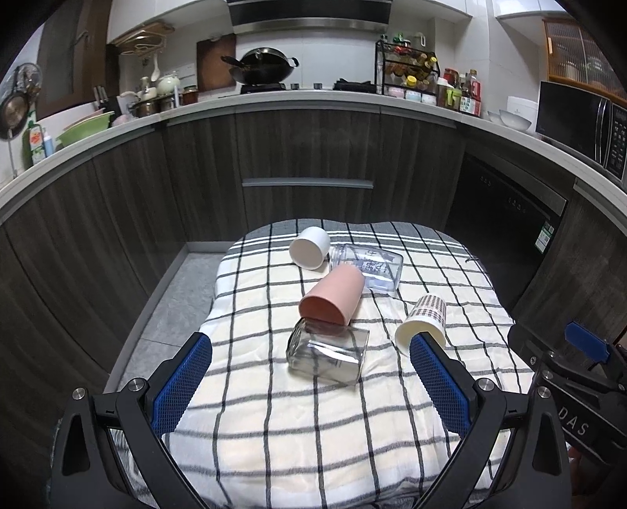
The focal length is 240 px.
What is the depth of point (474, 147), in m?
0.74
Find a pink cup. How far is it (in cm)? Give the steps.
Pixel: (333, 295)
Edges: (314, 286), (358, 304)
Span in the image = √((358 − 314)² + (304 − 286)²) = 48 px
Actual span ≈ 7.0 cm
Depth = focal length × actual span ÷ span in the image = 240 × 7.0 ÷ 48 = 35.0 cm
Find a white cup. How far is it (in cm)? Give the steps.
Pixel: (310, 248)
Edges: (300, 266), (319, 227)
Span in the image = √((319 − 300)² + (266 − 227)²) = 43 px
Actual span ≈ 8.5 cm
Depth = focal length × actual span ÷ span in the image = 240 × 8.5 ÷ 43 = 47.4 cm
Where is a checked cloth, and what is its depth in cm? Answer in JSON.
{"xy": [274, 411], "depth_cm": 25.5}
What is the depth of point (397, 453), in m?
0.20
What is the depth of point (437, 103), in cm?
94.9
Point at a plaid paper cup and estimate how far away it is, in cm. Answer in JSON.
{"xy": [423, 321], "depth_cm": 28.0}
